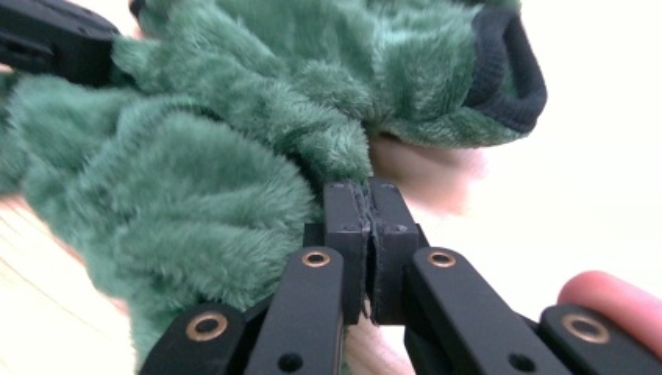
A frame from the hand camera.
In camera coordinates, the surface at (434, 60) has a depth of 4 inches.
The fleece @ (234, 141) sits 4 inches from the camera.
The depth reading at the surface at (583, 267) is 5 inches.
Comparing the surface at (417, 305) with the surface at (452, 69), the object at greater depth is the surface at (452, 69).
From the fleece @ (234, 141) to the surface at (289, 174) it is 1 inch.
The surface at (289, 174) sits 4 inches from the camera.
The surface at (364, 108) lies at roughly 4 inches from the camera.
